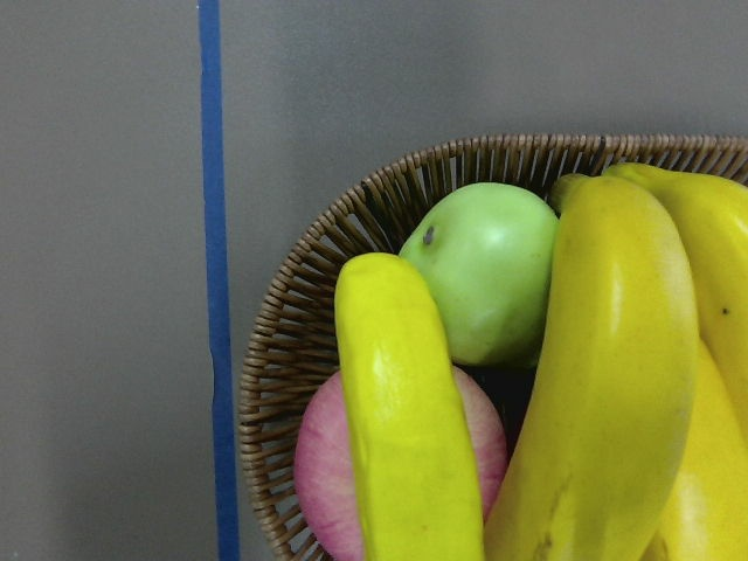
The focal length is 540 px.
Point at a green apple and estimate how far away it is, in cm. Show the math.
Location: (482, 246)
Edge pixels: (462, 364), (485, 183)
Apparent span = sqrt((485 - 462)^2 + (364 - 183)^2) = 182 px
Physical span: about 6.8 cm
Depth = focal length * physical span / apparent span = 540 * 6.8 / 182 = 20.2 cm
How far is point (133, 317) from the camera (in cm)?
25.9
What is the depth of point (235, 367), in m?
0.261
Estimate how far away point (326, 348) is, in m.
0.244
